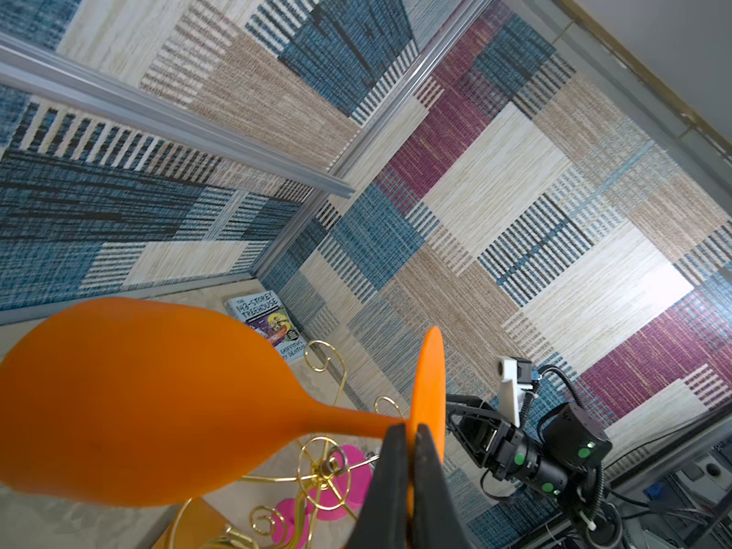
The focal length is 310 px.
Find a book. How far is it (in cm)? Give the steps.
Location: (258, 309)
Endpoints: (243, 296), (305, 346)
Size in pixels = sqrt((305 - 243)^2 + (346 - 296)^2) = 80 px
Real size ≈ 19.5 cm
Distance = focal length * real size / size in pixels = 310 * 19.5 / 80 = 75.6 cm
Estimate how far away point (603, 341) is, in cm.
72.3
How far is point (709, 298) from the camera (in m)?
0.66
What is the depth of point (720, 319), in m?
0.66
